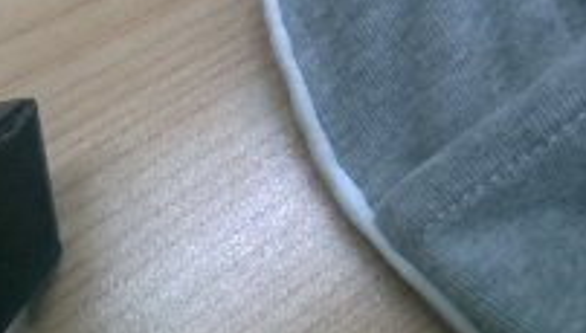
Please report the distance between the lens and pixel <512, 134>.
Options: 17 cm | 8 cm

8 cm

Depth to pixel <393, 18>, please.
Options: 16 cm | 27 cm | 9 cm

9 cm

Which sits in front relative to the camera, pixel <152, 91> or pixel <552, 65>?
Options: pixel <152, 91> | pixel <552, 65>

pixel <552, 65>

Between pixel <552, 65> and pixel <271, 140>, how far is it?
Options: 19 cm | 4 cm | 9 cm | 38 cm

4 cm

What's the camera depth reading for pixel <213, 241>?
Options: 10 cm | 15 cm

10 cm

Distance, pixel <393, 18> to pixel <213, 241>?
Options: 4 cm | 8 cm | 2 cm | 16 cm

4 cm

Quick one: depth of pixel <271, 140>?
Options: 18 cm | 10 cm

10 cm

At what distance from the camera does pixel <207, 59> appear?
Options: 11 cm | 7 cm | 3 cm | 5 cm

11 cm

